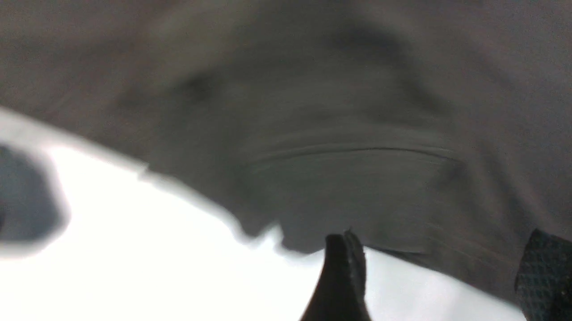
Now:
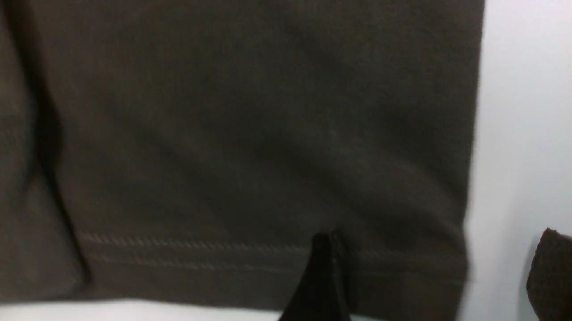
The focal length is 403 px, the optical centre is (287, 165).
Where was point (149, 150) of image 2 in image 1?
[493, 184]
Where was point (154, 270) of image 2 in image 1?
[455, 254]
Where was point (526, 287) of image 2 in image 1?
on the gripper
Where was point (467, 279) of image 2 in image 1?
out of view
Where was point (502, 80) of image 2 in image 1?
out of view
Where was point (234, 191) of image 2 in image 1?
[535, 229]
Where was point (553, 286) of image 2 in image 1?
on the gripper
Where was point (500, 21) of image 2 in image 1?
out of view
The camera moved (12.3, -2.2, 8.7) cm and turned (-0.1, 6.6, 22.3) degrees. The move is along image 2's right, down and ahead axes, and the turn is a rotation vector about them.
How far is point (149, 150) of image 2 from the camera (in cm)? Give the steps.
In image 1: (493, 184)
Lens distortion: small
With the camera's turn undone = (493, 184) rotated by (0.1, -6.6, -22.3) degrees = (431, 115)
Disparity in x = 431 - 149 = 282 px
Pixels from centre = 431 - 287 = 144 px
Depth = (focal length * move right - pixels from centre * move ahead) / disparity = (403 * 12.3 - 144 * 8.7) / 282 = (4956.9 - 1252.8) / 282 = 3704.1 / 282 = 13.1 cm
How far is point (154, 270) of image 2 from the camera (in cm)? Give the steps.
In image 1: (455, 254)
Lens distortion: small
With the camera's turn undone = (455, 254) rotated by (0.1, -6.6, -22.3) degrees = (424, 191)
Disparity in x = 424 - 154 = 270 px
Pixels from centre = 424 - 287 = 137 px
Depth = (focal length * move right - pixels from centre * move ahead) / disparity = (403 * 12.3 - 137 * 8.7) / 270 = (4956.9 - 1191.9) / 270 = 3765 / 270 = 13.9 cm
